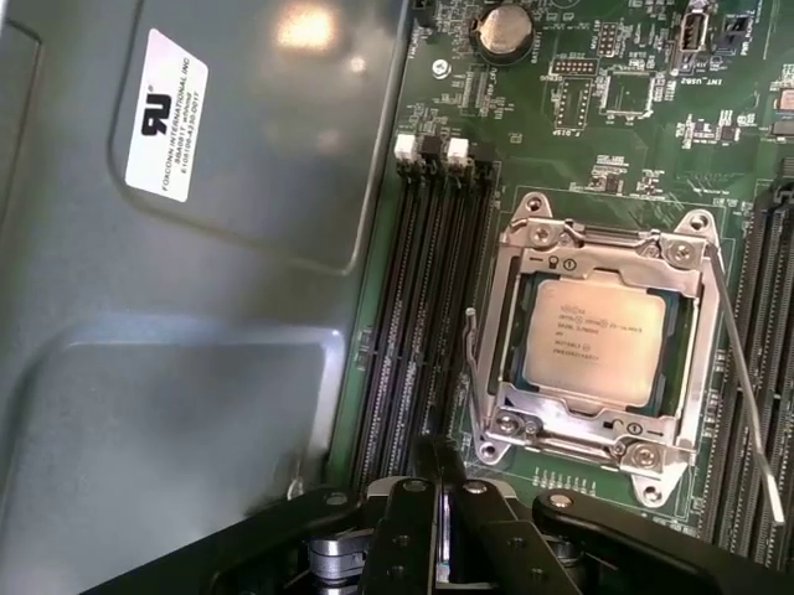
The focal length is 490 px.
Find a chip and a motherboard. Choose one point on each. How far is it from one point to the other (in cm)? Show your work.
Chip: pixel (597, 329), depth ≈ 16.7 cm
Motherboard: pixel (588, 172), depth ≈ 17.9 cm
Offset in the image plane ≈ 5.7 cm
Depth offset = 17.9 - 16.7 = 1.2 cm
Total distance = sqrt(offset in the image plane^2 + depth offset^2) = sqrt(5.7^2 + 1.2^2) = 5.8 cm
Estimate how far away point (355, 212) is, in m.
0.191
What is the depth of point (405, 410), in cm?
19.1
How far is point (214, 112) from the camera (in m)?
0.109
